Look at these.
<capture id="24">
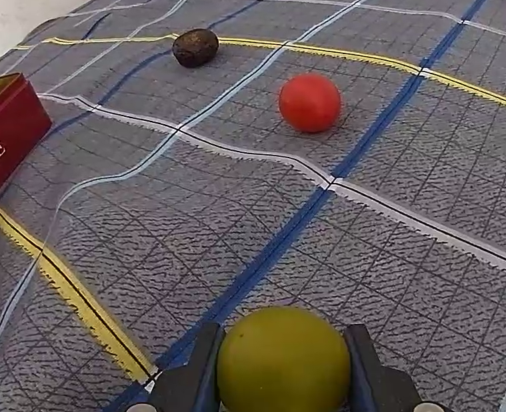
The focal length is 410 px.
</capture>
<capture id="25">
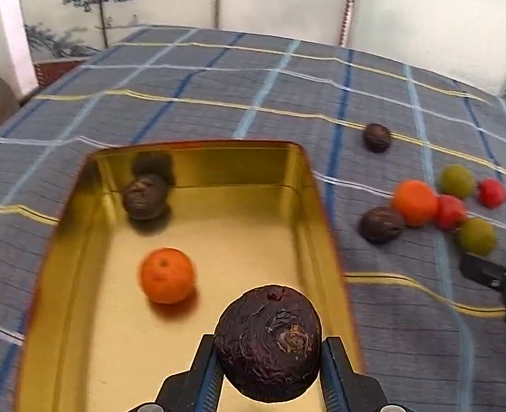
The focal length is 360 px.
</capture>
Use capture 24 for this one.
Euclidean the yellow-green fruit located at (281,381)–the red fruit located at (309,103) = 141mm
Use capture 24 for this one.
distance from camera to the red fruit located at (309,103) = 194mm
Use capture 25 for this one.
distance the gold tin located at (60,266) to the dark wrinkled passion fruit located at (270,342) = 177mm
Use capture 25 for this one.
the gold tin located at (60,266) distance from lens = 213mm
